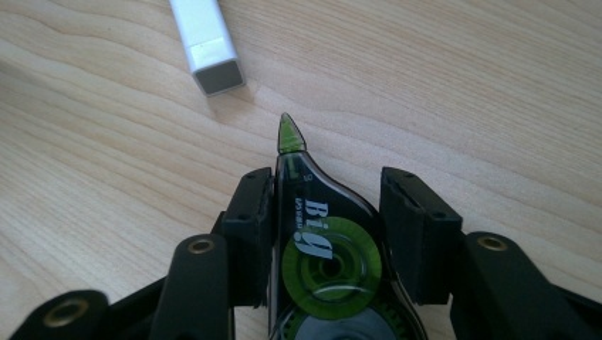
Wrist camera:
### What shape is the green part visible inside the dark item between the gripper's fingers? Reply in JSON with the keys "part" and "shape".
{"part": "green part inside the dark item", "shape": "round"}

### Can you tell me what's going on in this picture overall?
A black two-fingered gripper is positioned around a dark and green correction tape dispenser on a table with a pale wood-grain surface. Near the top of the view lies a silvery-white stick with a squared-off, dark end.

### At what distance from the camera does the white cap-like stick near x=206, y=43 appear? Use metres.
0.123m

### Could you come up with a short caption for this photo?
Gripper closing in on correction tape

### how far away is the white cap-like stick near x=206, y=43 from pixel x=359, y=186
Use metres.
0.084m

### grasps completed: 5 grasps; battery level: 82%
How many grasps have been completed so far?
5 grasps have been completed so far.

### What's the as-the-crow-flies distance from the green correction tape dispenser near x=323, y=241 to pixel x=511, y=85? Use metres.
0.118m

### In this photo, does pixel x=511, y=85 lie less than 0.07m from the point the shot was taken from? (yes/no)
no

